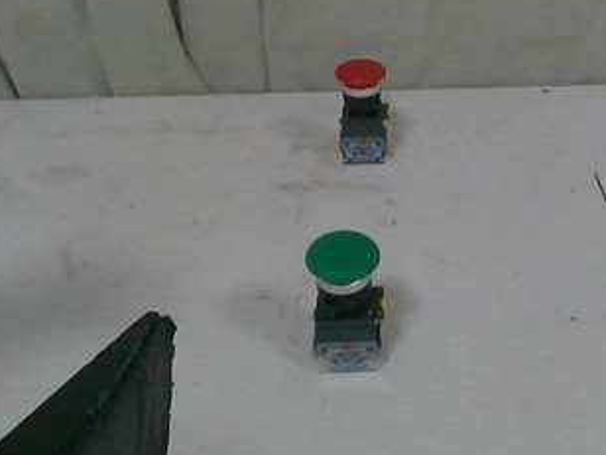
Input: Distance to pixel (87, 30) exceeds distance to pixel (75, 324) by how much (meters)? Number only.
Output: 0.176
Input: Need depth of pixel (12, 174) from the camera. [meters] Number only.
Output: 0.633
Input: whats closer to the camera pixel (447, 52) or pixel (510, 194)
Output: pixel (510, 194)
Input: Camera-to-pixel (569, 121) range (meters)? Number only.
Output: 0.637
